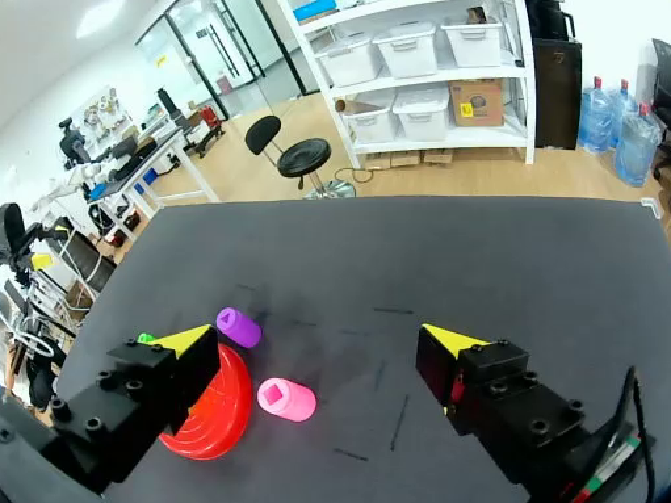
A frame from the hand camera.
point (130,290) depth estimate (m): 0.525
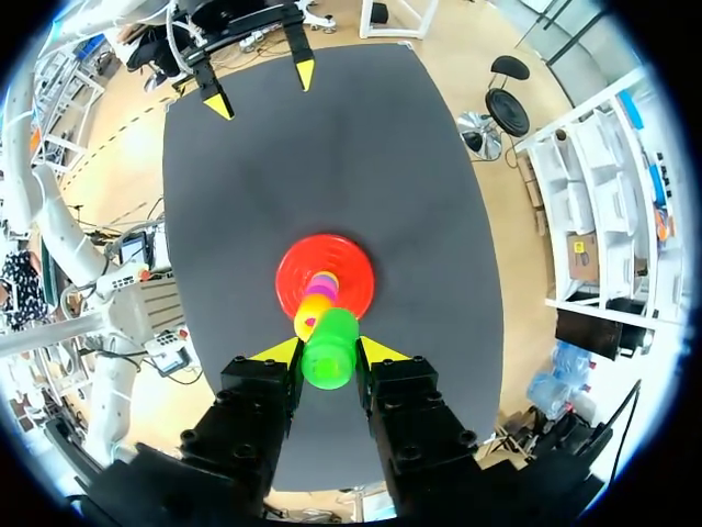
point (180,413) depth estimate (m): 1.091
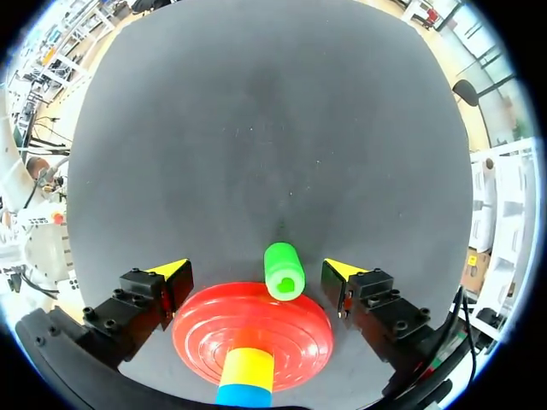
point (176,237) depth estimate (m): 0.150
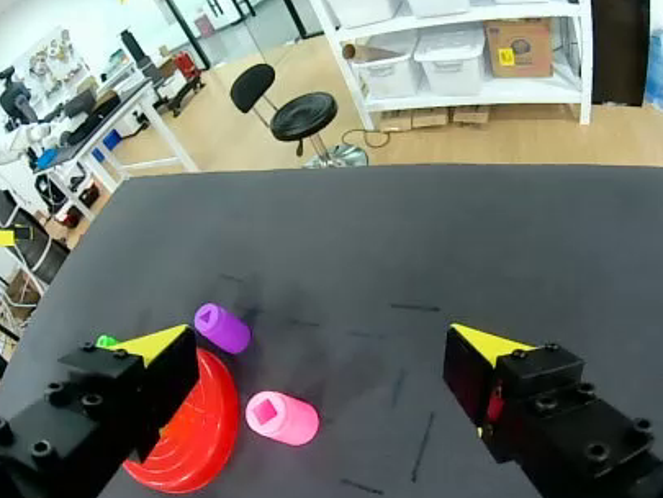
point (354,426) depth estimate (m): 0.253
